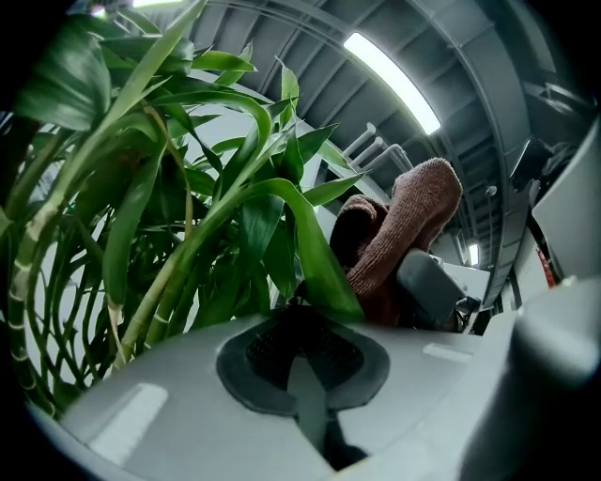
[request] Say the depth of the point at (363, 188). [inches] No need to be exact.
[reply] I'd estimate 60 in.
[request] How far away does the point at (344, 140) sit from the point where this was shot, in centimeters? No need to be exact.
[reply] 155 cm, roughly.
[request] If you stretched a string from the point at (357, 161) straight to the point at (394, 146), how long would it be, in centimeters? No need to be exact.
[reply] approx 42 cm
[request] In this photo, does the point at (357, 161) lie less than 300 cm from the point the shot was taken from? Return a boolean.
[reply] true
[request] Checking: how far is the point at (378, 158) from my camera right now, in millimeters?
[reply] Depth: 1262 mm.
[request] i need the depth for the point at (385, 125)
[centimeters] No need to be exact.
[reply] The camera is 124 cm from the point at (385, 125).
